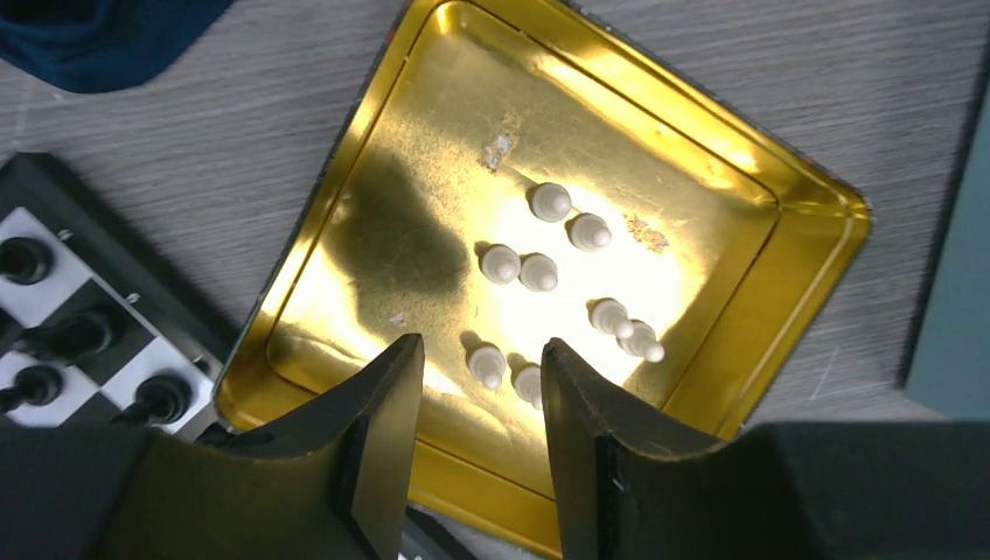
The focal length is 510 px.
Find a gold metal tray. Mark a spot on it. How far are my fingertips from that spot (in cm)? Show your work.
Where the fingertips would meet: at (478, 347), depth ~ 14.9 cm
Gold metal tray: at (747, 211), depth ~ 21.7 cm
Forward = object depth - fingertip depth = 21.7 - 14.9 = 6.8 cm
Right of the fingertips ~ 11.5 cm
Down from the fingertips ~ -5.0 cm
Total distance = sqrt(forward**2 + right**2 + down**2) = sqrt(6.8**2 + 11.5**2 + (-5.0)**2) = 14.3 cm
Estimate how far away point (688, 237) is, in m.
0.216
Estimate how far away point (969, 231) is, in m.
0.216
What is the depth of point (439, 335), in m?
0.215
